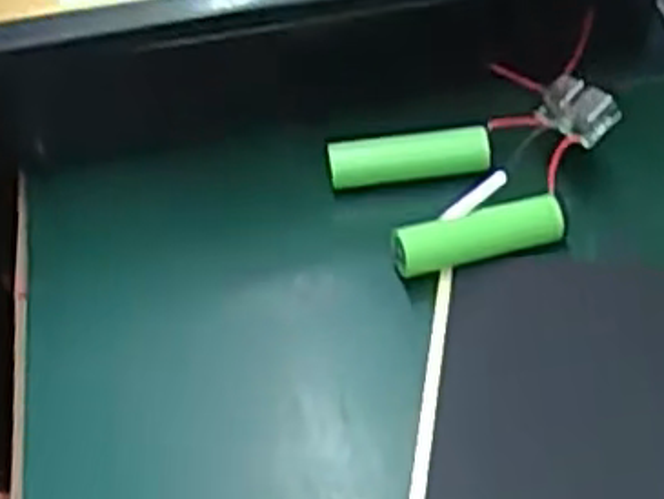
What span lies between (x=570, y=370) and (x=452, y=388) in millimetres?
49

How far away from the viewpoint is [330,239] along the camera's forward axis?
17.65 inches

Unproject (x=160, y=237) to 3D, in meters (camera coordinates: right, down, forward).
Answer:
(-0.067, -0.004, 0.451)

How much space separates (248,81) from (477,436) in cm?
17.0

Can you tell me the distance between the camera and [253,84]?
428 millimetres

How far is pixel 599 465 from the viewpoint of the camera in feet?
1.458

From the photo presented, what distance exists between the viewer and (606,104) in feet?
1.352

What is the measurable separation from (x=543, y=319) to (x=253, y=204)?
4.95 inches

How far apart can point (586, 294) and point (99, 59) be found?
20.1cm

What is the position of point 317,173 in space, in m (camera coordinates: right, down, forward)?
(-0.005, -0.030, 0.446)

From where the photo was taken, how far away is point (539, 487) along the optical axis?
45.1 centimetres

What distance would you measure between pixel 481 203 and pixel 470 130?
0.035m

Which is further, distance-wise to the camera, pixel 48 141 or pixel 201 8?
pixel 48 141

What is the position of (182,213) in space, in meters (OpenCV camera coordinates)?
(-0.058, -0.014, 0.450)

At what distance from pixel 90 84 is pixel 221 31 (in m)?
0.051

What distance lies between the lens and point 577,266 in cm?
41.3

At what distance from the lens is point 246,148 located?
0.440 m

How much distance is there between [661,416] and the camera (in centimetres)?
43.4

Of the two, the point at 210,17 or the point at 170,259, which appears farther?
the point at 170,259

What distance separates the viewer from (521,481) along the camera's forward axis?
452 millimetres

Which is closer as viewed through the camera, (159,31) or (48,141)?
(159,31)
